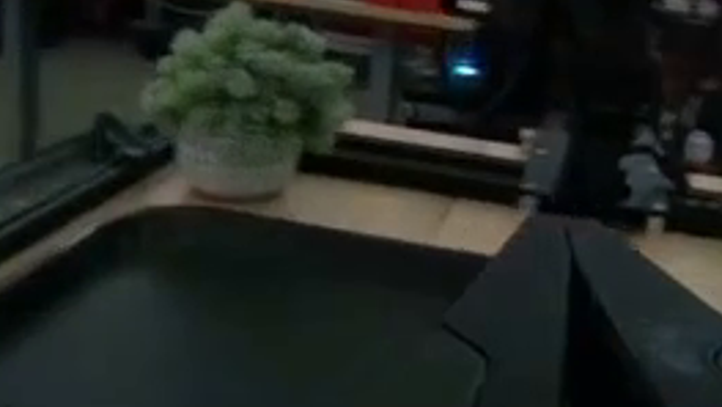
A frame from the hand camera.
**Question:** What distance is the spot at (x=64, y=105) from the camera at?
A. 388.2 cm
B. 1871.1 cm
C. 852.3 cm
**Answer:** A

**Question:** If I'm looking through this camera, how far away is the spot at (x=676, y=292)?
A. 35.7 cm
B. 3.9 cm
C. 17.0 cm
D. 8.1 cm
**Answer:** D

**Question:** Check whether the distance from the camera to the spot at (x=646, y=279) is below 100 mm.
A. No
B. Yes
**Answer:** B

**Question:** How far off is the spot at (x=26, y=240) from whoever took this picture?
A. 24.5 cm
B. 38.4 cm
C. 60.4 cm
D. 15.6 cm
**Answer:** C

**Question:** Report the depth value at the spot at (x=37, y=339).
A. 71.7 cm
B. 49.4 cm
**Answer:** B

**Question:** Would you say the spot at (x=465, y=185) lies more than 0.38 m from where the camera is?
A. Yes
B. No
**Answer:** A

